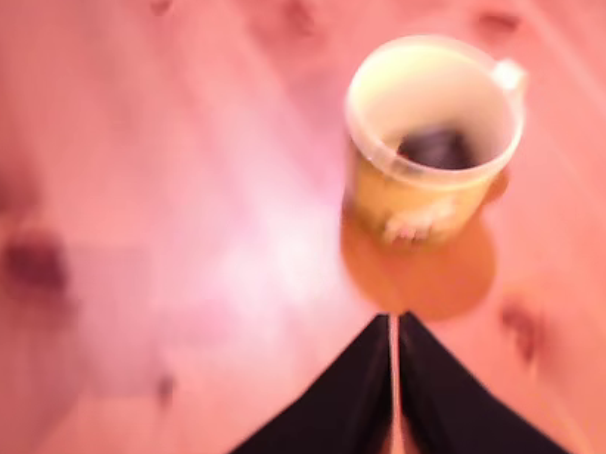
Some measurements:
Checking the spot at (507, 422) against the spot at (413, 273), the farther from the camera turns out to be the spot at (413, 273).
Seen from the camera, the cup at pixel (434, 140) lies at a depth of 33.2 cm.
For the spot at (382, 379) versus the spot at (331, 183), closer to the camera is the spot at (382, 379).
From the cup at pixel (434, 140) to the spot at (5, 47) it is 25.4 cm.
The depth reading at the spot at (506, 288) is 33.9 cm.
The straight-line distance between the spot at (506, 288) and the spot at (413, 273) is 4.9 cm.
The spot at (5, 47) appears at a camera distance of 39.9 cm.
